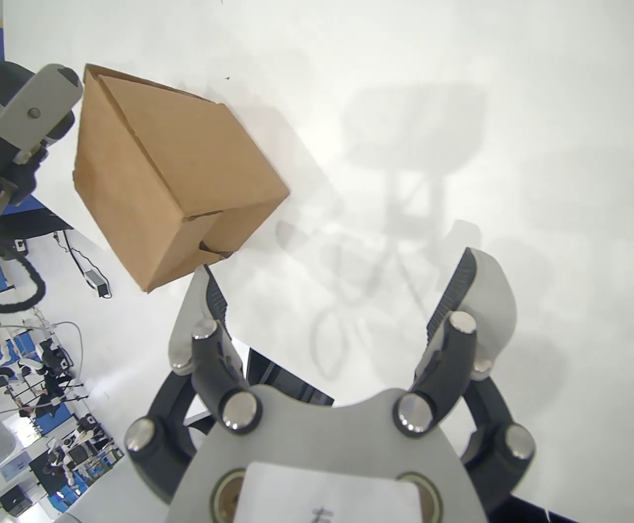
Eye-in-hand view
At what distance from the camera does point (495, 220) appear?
Approx. 12.0 cm
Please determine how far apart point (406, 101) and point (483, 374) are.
Approx. 12.4 cm
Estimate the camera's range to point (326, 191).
Approx. 15.2 cm
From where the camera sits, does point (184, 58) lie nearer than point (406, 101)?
No
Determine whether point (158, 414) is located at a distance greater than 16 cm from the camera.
No
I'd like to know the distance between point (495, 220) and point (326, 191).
Approx. 9.3 cm
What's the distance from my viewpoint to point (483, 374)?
Approx. 7.3 cm
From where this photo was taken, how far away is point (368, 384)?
Approx. 18.6 cm
